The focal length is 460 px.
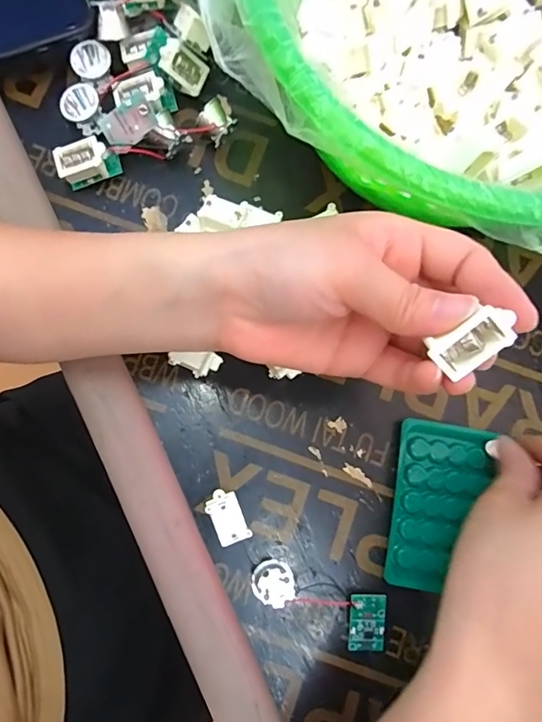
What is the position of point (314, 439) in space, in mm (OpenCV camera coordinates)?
(25, 47, 272)

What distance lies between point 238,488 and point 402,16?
26.6cm

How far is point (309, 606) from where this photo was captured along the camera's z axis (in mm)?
251

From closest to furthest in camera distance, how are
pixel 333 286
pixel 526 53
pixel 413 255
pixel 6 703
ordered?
pixel 333 286 < pixel 413 255 < pixel 6 703 < pixel 526 53

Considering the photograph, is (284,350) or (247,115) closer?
(284,350)

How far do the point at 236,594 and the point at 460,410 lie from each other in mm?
172

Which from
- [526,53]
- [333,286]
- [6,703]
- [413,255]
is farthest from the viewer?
[526,53]

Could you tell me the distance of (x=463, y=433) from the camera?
27.9cm

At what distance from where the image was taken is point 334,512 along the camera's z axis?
26.5cm

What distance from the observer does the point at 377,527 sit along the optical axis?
266mm

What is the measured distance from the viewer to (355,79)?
0.815 feet

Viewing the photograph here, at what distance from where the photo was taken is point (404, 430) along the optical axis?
10.85 inches

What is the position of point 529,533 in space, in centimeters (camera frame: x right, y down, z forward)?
(10.8, 7.4, 19.7)

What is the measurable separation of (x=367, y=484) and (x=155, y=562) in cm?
12.8

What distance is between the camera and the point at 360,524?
0.869 ft

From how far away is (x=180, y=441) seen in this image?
26.3cm

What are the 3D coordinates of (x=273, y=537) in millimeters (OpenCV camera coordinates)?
(2, 102, 258)

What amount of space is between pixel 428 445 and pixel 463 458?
2.2 centimetres

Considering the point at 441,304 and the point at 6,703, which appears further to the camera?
the point at 6,703

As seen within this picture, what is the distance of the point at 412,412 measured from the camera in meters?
0.283

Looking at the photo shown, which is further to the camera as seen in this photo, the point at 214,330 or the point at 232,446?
the point at 232,446

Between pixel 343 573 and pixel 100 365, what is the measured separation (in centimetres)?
18.2

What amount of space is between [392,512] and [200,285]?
17.3 cm
